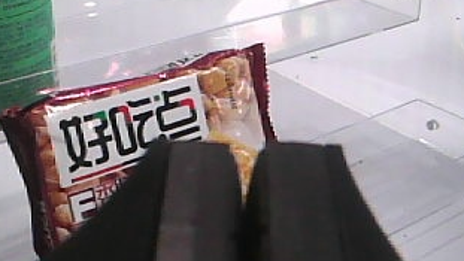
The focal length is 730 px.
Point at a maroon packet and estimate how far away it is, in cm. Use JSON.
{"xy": [78, 139], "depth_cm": 33.4}
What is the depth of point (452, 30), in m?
0.79
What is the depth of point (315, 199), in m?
0.10
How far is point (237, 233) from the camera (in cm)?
9.2
